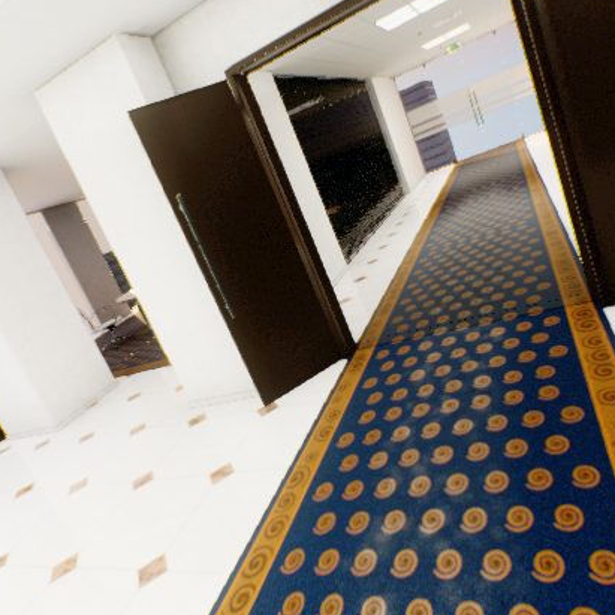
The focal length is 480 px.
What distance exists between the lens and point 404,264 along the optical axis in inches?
246

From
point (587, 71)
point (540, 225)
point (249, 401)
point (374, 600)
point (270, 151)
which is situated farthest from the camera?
point (540, 225)

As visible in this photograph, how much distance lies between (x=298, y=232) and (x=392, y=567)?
8.36ft

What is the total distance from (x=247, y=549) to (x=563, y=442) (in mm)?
1626

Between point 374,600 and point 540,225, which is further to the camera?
point 540,225

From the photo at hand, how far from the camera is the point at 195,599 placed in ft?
7.57

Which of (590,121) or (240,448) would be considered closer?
(590,121)

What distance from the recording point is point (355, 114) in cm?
1025

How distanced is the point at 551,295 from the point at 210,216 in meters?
2.71

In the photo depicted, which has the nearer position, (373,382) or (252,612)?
(252,612)

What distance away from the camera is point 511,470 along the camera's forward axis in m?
2.27

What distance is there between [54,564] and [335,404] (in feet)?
6.75

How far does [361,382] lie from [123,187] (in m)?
2.45

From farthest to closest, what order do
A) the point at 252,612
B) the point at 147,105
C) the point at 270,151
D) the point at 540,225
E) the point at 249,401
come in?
the point at 540,225
the point at 249,401
the point at 270,151
the point at 147,105
the point at 252,612

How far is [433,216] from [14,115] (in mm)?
6436

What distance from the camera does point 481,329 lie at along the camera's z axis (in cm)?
370

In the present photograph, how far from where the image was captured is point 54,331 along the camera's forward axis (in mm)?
5678

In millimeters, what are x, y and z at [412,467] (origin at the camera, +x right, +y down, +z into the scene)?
(545, 834, 2555)

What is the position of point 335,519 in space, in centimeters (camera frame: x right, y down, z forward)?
(14, 105, 242)

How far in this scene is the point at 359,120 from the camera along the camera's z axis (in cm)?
1044

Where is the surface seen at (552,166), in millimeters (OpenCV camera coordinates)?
(4259, -2456, 8343)

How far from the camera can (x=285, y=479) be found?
289 centimetres

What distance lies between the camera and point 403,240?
762cm
